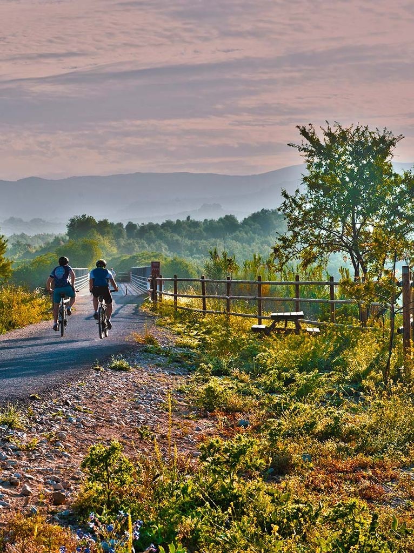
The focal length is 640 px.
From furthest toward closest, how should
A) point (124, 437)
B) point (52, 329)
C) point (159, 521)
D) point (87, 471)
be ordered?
point (52, 329), point (124, 437), point (87, 471), point (159, 521)

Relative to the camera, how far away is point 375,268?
409 inches

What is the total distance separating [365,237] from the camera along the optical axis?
61.5ft

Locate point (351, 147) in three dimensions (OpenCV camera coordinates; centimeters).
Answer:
(447, -402, 2002)

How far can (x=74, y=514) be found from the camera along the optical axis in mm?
4887

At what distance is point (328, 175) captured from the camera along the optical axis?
64.2ft

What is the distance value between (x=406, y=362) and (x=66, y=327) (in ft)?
32.6

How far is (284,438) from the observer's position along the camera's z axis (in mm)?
7207

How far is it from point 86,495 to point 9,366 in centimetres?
645

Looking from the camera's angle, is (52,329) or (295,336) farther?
(52,329)

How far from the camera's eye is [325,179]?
19.4m

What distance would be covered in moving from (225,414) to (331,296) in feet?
29.5

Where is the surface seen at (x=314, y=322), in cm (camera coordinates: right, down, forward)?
(273, 117, 1634)

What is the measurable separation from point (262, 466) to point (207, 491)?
74cm

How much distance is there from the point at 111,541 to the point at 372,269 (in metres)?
7.37

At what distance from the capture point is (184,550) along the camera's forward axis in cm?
403

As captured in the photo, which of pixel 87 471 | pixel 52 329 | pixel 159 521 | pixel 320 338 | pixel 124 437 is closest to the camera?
pixel 159 521

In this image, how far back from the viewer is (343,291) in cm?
1074

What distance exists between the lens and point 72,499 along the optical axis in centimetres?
511

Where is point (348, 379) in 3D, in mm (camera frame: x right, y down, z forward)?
(2282, 1663, 10406)

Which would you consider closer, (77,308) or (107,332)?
(107,332)

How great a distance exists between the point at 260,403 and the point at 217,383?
74 centimetres

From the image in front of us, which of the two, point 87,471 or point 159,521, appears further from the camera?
point 87,471
